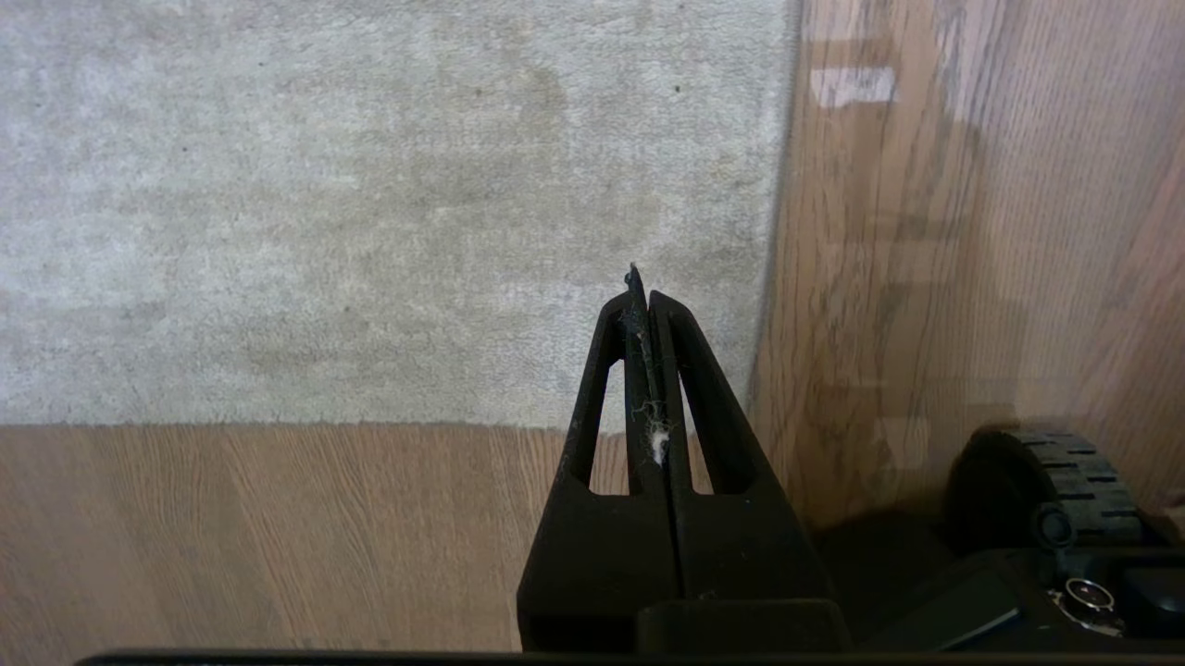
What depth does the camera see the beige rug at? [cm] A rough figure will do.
46cm
